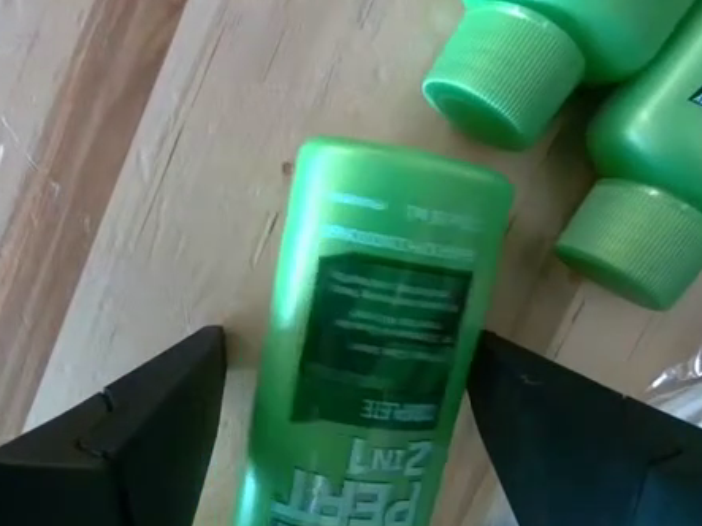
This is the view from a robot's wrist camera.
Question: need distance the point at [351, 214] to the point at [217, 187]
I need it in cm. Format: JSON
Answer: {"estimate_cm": 3.5}

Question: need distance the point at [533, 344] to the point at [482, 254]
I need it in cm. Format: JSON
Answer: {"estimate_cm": 3.9}

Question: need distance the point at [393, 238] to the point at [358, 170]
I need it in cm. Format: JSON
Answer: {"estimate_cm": 1.2}

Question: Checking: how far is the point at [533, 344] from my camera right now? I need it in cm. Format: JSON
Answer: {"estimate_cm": 11.4}

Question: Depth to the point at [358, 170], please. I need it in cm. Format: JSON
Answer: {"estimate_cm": 7.8}

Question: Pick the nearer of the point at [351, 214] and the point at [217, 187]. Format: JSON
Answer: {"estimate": "point at [351, 214]"}

